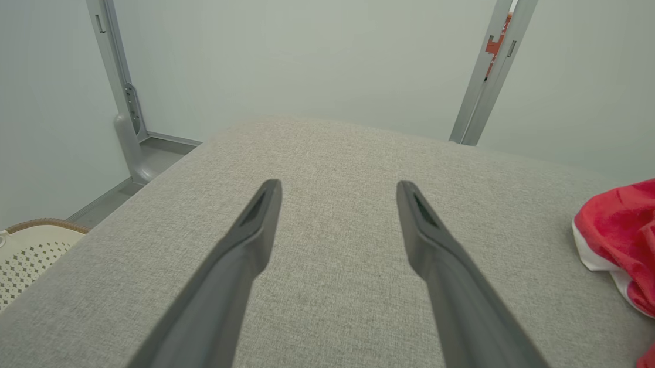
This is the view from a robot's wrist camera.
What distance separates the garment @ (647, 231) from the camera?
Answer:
21.9 cm
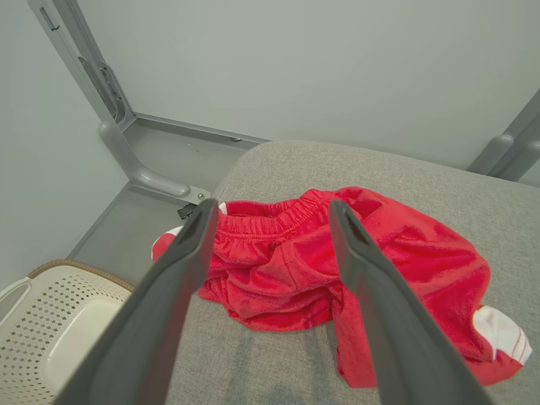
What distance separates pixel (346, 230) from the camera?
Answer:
9.0 cm
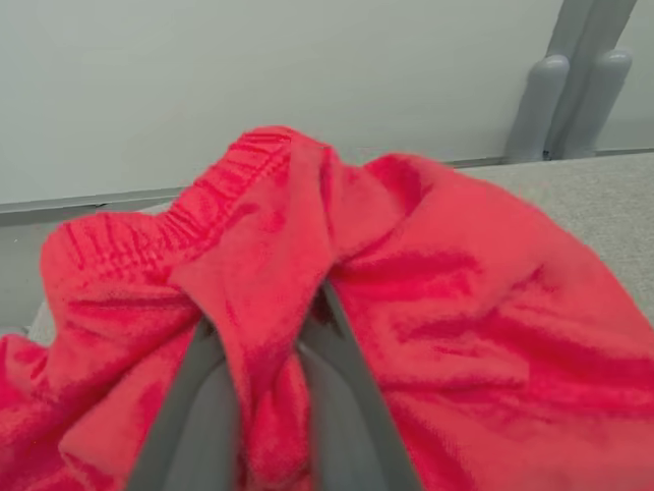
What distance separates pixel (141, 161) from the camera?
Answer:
66.0 cm
